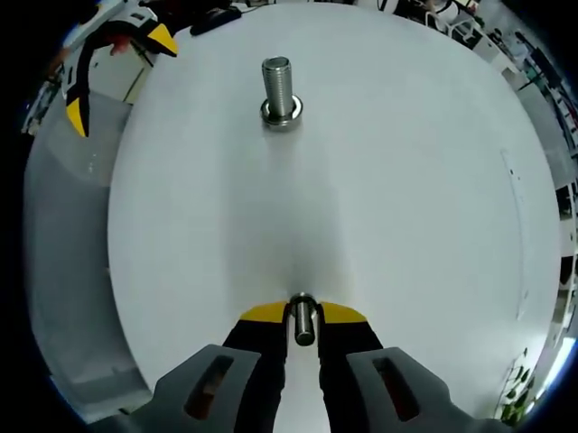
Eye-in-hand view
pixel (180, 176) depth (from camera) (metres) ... 0.15
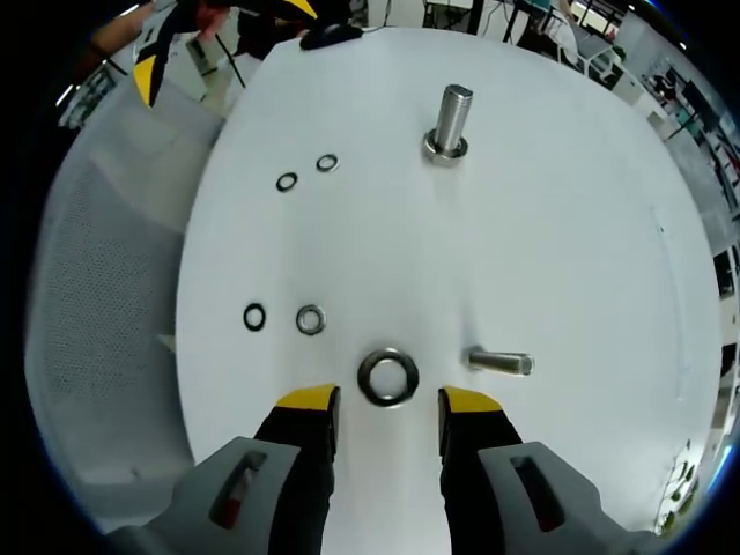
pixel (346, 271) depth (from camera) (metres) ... 0.15
